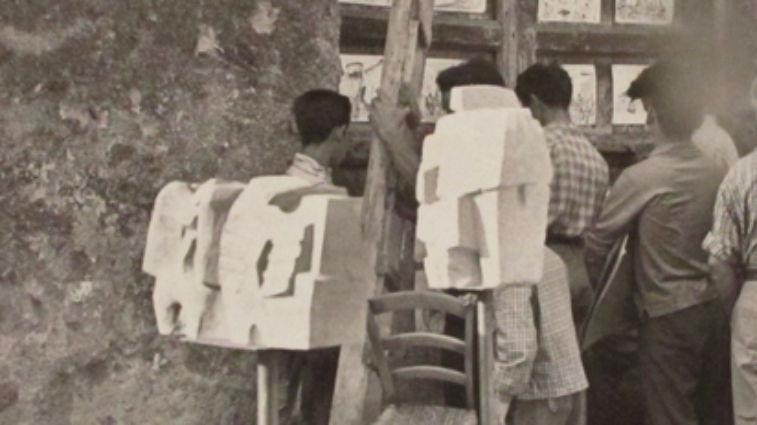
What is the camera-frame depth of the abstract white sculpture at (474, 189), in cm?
286.3
